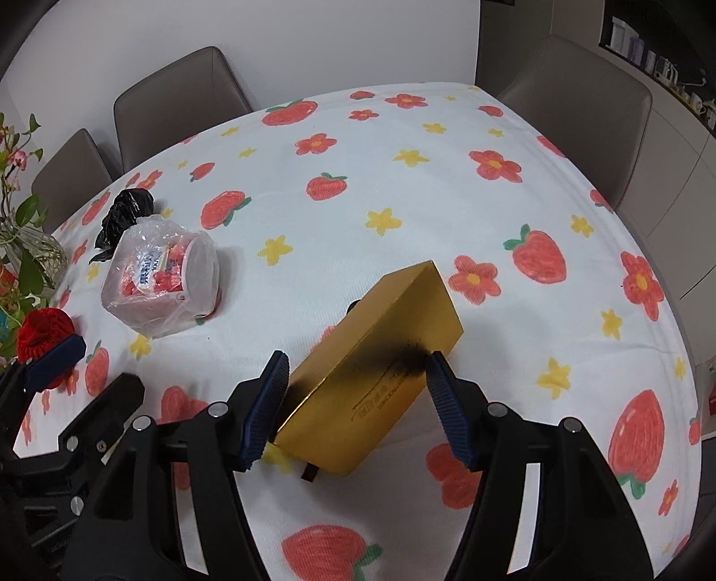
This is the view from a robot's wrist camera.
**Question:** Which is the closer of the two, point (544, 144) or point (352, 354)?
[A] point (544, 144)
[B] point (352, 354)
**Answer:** B

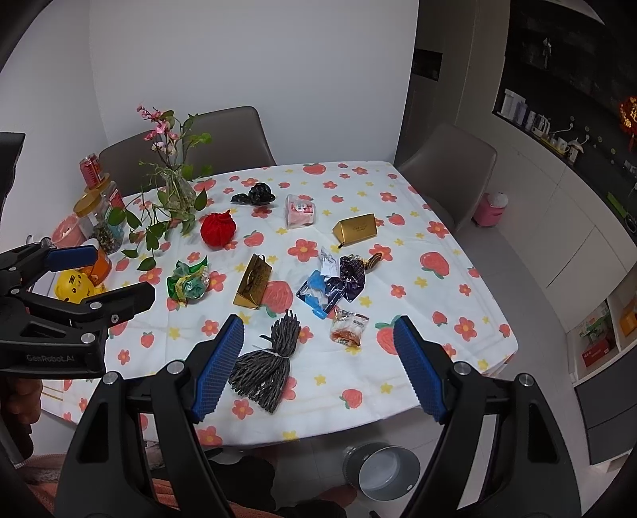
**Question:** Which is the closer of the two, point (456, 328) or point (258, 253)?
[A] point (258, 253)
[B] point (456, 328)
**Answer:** B

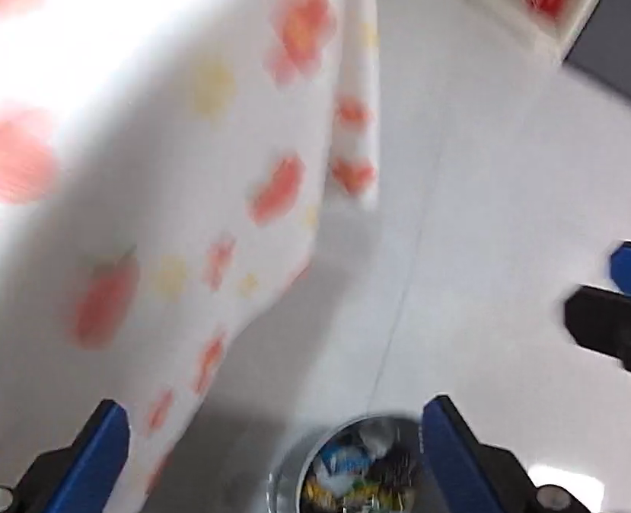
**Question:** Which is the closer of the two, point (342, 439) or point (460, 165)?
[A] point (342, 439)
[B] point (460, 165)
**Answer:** A

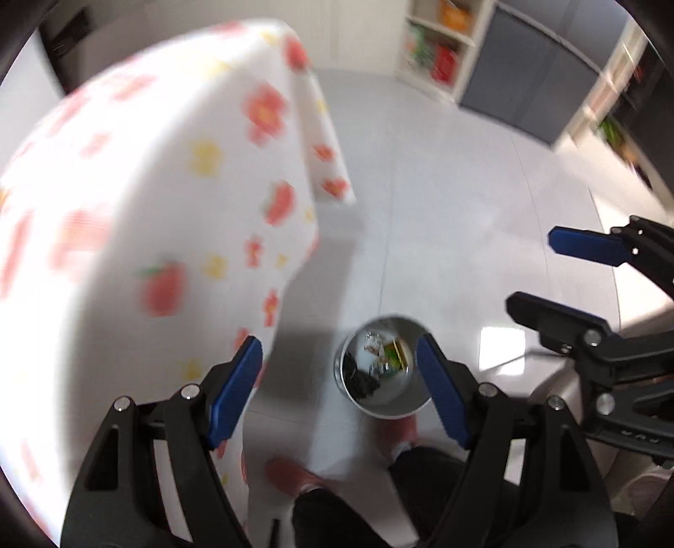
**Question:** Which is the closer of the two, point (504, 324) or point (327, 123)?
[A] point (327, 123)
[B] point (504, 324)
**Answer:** A

